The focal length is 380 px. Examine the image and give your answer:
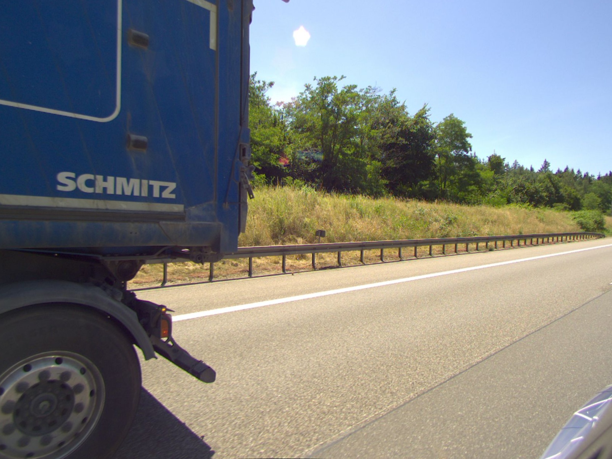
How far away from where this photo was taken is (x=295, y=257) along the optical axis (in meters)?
13.4

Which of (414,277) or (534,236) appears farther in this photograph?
(534,236)

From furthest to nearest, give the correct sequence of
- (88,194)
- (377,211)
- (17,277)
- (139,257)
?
1. (377,211)
2. (139,257)
3. (17,277)
4. (88,194)

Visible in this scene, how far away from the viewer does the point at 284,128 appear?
2.99m

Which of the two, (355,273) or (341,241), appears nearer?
(355,273)

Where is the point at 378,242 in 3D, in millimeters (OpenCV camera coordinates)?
(2927, 506, 15550)

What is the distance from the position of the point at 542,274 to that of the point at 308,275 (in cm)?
683

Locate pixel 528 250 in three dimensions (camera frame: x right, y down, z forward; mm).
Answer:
(12336, 1108, 21989)

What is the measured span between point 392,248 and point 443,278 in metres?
7.02

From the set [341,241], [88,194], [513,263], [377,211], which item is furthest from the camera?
[377,211]

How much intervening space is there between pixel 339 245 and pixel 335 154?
19116 mm

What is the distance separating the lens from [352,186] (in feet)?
119

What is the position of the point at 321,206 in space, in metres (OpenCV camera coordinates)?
(0.76, -1.06, 18.45)

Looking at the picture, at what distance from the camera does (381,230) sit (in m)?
18.9

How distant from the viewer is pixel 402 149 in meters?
50.5

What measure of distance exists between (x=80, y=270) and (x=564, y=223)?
51726 mm

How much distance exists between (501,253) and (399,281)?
12.5 meters

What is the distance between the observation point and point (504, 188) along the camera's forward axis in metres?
63.9

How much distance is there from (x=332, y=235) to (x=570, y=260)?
30.9 feet

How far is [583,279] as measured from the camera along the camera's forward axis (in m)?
10.6

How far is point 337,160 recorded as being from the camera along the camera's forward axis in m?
33.8

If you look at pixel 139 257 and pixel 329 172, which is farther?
pixel 329 172

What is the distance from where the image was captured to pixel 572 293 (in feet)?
27.3
